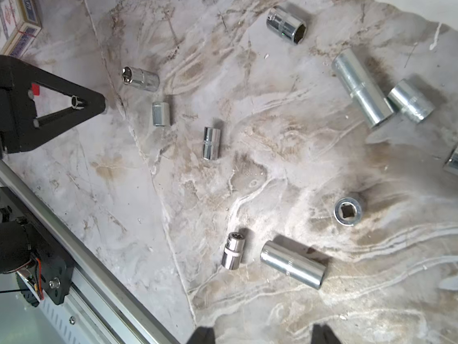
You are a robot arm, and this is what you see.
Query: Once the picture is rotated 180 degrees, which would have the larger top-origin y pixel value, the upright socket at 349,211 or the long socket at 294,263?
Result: the upright socket
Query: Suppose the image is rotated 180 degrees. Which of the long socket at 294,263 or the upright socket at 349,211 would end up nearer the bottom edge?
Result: the upright socket
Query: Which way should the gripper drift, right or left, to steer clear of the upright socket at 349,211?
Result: left
